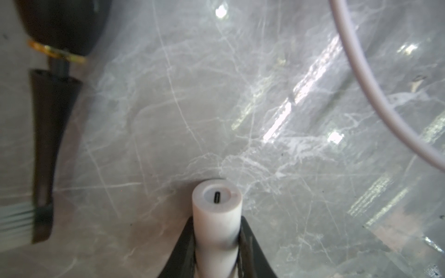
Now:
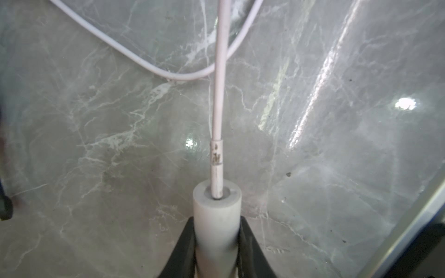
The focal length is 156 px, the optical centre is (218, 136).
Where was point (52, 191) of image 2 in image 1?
[147, 195]
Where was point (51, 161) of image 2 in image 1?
[173, 148]
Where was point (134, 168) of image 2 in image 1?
[303, 185]
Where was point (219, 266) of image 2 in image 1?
moved
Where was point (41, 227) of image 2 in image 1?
[85, 249]
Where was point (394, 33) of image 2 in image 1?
out of view
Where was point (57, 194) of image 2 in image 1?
[153, 201]
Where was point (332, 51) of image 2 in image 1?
out of view
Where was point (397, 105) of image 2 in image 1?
out of view
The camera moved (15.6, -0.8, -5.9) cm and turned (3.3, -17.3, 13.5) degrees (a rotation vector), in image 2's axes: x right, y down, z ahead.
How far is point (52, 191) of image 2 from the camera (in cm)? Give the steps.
Same point in image 1: (147, 195)
Lens distortion: small
Without the rotation = (147, 195) rotated by (-3.3, 17.3, -13.5) degrees = (212, 210)
Parallax in x = 212 - 52 = 160 px
Pixels from centre = 212 - 218 = -6 px
Depth = (focal length × move right - pixels from centre × move ahead) / parallax = (156 × 15.6 - (-6) × (-5.9)) / 160 = (2433.6 - 35.4) / 160 = 2398.2 / 160 = 15.0 cm
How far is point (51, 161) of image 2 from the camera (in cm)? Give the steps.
Same point in image 1: (173, 148)
Lens distortion: small
Without the rotation = (173, 148) rotated by (-3.3, 17.3, -13.5) degrees = (226, 161)
Parallax in x = 226 - 51 = 175 px
Pixels from centre = 226 - 218 = 8 px
Depth = (focal length × move right - pixels from centre × move ahead) / parallax = (156 × 15.6 - 8 × (-5.9)) / 175 = (2433.6 - (-47.2)) / 175 = 2480.8 / 175 = 14.2 cm
